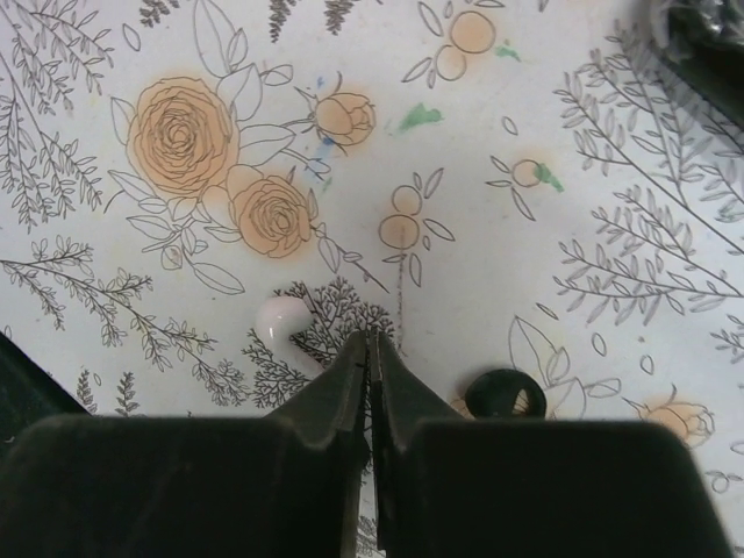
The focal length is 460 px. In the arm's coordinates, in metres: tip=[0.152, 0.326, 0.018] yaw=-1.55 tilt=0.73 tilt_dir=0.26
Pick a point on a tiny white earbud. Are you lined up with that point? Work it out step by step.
Tiny white earbud: at (283, 316)
Going straight down, the gripper lands at: (371, 338)
Offset right in the image ≈ -0.027 m
Offset up in the image ≈ 0.008 m
Image right, in the arm's axes = (cos(yaw), sin(yaw)) = (cos(-1.55), sin(-1.55)) = (0.021, -1.000)
Image up, in the arm's axes = (-sin(yaw), cos(yaw)) = (1.000, 0.021)
Move = offset right × image right + offset up × image up = -0.027 × (0.021, -1.000) + 0.008 × (1.000, 0.021) = (0.007, 0.027) m
Target = tip + move = (0.152, 0.326) + (0.007, 0.027) = (0.159, 0.353) m
Length of the move = √(0.007² + 0.027²) = 0.028 m
Lined up (within 0.02 m)? 0.028 ≥ 0.02, so no
